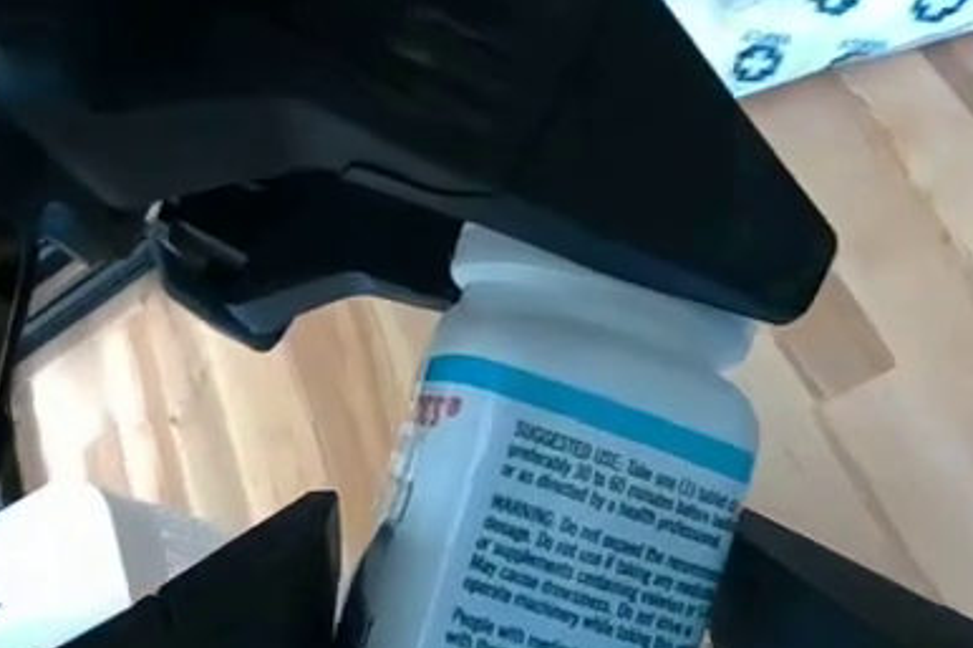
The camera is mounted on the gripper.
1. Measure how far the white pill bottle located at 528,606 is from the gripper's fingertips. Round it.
0.03 m
